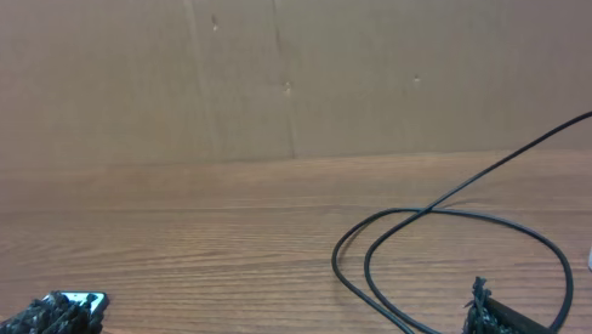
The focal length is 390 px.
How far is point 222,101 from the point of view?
2.138ft

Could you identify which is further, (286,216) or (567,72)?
(567,72)

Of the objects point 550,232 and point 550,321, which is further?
point 550,232

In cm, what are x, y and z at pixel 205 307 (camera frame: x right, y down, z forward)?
(-8.5, 13.3, 36.6)

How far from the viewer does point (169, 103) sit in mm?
674

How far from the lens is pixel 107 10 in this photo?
62.9 cm

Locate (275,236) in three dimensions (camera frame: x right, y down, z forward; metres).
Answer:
(-0.024, 0.081, 0.459)

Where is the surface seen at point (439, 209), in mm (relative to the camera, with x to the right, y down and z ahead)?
(166, 49, 462)

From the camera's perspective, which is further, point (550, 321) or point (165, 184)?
point (165, 184)

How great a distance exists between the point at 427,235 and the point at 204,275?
241 mm

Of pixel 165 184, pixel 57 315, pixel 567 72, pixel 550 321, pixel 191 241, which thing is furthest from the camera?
pixel 165 184

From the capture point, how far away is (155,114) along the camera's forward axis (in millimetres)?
688

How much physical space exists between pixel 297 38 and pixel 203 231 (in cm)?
31.1

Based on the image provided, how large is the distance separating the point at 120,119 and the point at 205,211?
0.301m

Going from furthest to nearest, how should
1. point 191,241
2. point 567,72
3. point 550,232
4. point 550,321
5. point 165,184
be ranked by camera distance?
point 165,184 → point 567,72 → point 191,241 → point 550,232 → point 550,321

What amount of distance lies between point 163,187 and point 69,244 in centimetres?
16.6

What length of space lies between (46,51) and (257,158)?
0.427m

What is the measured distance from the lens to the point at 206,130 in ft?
2.227

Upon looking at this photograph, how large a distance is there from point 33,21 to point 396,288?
2.390 ft

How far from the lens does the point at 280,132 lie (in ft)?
2.137

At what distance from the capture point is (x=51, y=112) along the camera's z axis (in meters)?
0.735

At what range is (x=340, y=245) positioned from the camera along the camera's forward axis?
421mm

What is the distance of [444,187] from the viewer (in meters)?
0.508
